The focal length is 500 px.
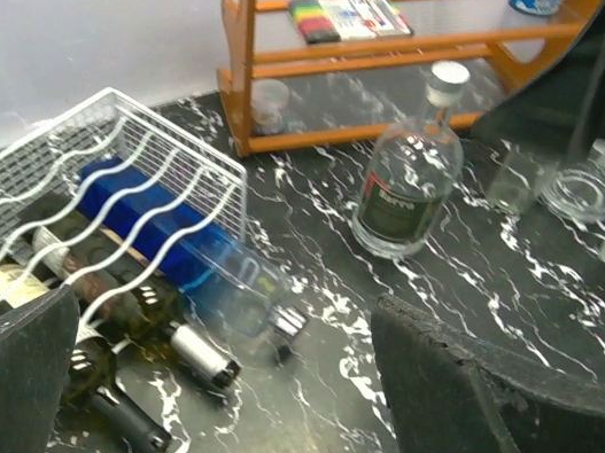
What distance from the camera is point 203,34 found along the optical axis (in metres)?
0.761

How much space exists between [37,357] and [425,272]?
552 millimetres

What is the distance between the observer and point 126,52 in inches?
27.87

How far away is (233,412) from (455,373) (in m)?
0.421

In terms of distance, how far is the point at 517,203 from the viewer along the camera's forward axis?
2.324ft

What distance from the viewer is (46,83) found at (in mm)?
669

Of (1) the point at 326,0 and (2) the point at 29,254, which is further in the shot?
(1) the point at 326,0

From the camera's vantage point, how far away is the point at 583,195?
2.278 ft

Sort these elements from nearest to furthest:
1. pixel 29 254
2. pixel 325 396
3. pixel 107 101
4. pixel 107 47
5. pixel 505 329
pixel 325 396
pixel 29 254
pixel 505 329
pixel 107 47
pixel 107 101

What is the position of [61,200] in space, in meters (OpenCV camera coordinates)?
(-0.268, -0.030, 0.522)

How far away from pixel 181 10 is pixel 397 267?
1.559 ft

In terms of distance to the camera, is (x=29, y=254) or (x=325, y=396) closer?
(x=325, y=396)

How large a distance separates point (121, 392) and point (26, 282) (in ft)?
0.484

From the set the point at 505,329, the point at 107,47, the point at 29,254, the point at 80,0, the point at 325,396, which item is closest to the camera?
the point at 325,396

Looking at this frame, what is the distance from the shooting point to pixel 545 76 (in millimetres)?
316

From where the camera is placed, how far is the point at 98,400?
414 mm

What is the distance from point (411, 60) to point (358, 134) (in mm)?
227

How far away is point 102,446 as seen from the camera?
438mm

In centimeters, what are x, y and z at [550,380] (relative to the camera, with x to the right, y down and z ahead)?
(4.1, 2.6, 9.0)

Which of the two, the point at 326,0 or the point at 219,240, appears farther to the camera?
the point at 326,0

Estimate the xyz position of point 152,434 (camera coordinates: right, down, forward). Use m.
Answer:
(-0.127, 0.177, 0.403)

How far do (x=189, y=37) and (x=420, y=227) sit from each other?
0.452m

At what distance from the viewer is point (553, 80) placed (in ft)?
1.038
